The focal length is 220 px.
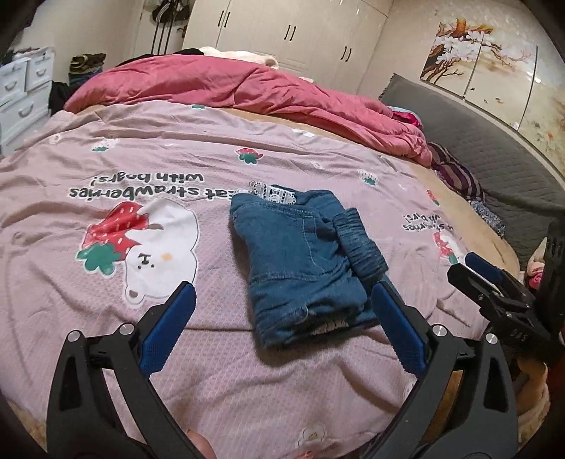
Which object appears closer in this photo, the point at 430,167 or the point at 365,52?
the point at 430,167

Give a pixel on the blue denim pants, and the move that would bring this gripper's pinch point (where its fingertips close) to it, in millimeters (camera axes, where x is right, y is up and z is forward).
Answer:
(303, 261), offset (20, 1, 73)

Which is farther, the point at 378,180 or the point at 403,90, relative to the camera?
the point at 403,90

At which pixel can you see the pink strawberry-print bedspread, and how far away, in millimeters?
(176, 165), 317 millimeters

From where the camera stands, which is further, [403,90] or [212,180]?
[403,90]

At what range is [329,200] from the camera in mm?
343

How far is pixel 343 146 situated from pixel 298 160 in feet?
0.790

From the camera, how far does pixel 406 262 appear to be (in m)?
0.319

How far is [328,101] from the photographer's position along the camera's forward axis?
843 mm

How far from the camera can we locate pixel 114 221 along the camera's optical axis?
208mm

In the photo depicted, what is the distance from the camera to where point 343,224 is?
0.800 feet

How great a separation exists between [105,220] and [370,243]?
12.15 inches

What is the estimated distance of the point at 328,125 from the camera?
80.0 centimetres

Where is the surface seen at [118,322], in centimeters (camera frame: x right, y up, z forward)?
(-14.3, -8.5, 13.7)

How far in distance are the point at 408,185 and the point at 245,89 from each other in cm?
66.2

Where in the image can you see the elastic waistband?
(360,243)

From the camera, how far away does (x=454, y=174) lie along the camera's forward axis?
0.999 meters

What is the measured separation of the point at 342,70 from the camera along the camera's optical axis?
7.494 feet

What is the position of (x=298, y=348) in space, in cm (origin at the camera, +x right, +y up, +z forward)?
(1.5, -11.2, 17.5)

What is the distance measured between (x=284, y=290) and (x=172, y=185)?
22.2 cm
